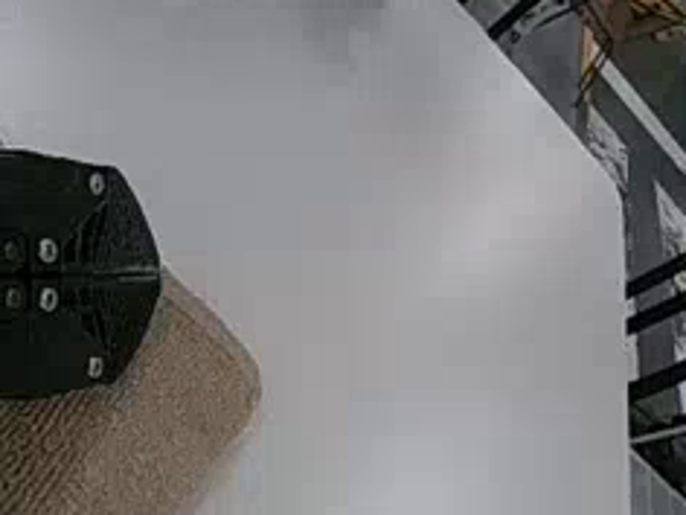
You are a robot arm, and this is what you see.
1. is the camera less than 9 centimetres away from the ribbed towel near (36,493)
No
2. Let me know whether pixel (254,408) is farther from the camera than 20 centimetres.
Yes
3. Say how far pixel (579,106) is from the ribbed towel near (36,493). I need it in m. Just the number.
4.034
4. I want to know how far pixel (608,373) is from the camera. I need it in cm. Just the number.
48.4
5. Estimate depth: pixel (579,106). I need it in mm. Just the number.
3787
